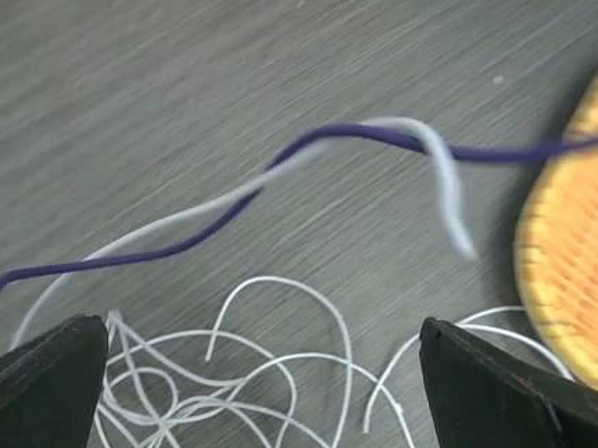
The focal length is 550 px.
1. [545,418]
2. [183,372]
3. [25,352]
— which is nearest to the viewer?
[545,418]

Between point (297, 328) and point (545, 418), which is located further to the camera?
point (297, 328)

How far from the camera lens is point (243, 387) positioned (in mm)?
228

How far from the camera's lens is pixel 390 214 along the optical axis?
0.850 ft

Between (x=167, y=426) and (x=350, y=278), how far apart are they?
10.3 centimetres

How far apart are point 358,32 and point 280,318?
5.91 inches

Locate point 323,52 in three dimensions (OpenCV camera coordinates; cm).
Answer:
(1.2, -8.5, 27.9)

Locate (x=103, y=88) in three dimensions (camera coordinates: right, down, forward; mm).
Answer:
(-93, -64, 259)

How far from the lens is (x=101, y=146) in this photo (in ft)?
0.823

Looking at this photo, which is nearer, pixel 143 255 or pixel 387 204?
pixel 143 255

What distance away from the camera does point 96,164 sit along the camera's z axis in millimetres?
248

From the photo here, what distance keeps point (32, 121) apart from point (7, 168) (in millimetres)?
25

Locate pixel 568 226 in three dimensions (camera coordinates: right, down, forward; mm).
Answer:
(120, 2, 248)

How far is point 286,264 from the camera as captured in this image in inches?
9.69

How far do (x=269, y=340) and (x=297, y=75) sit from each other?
0.130 metres

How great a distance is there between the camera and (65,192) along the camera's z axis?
243 mm

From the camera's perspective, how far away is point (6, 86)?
0.831 ft

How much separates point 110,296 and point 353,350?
0.358ft

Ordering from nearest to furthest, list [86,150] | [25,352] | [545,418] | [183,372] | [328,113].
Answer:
[545,418]
[25,352]
[183,372]
[86,150]
[328,113]

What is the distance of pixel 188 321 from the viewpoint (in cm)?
23.4

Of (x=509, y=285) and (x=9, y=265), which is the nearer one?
(x=9, y=265)

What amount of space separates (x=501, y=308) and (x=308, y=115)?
5.03 inches

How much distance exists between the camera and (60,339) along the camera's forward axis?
11.8 centimetres
